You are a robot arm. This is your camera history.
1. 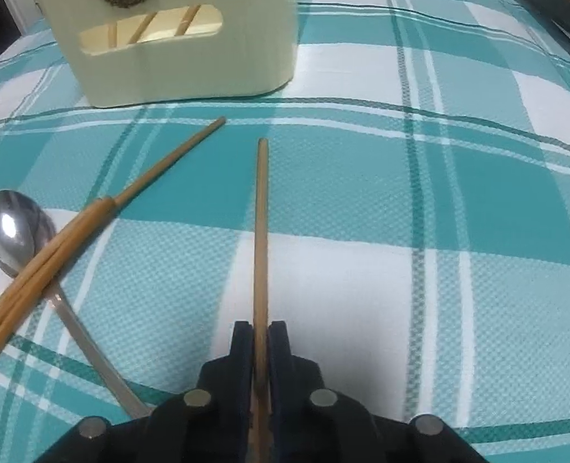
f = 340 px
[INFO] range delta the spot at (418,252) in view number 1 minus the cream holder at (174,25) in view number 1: -2.5 cm
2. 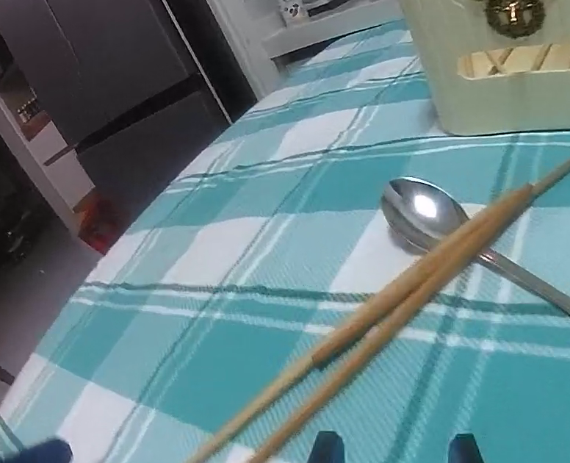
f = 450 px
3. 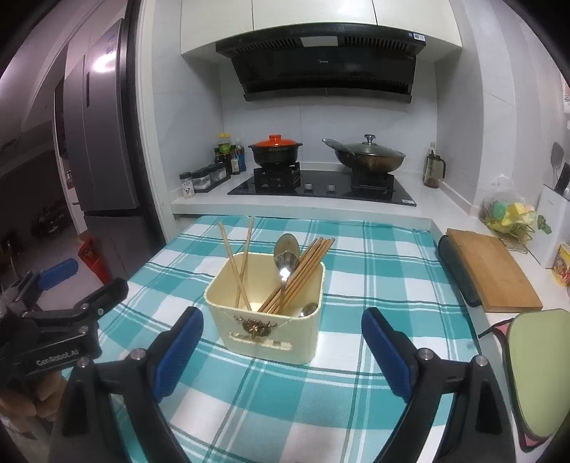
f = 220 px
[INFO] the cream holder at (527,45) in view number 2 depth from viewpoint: 25.0 cm
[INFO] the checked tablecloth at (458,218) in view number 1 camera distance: 14.7 cm
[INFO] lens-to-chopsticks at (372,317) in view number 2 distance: 20.9 cm
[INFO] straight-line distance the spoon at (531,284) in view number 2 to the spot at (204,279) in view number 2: 23.1 cm
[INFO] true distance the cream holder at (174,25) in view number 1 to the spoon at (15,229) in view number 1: 14.4 cm
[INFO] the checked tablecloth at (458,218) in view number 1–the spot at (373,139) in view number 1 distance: 6.2 cm
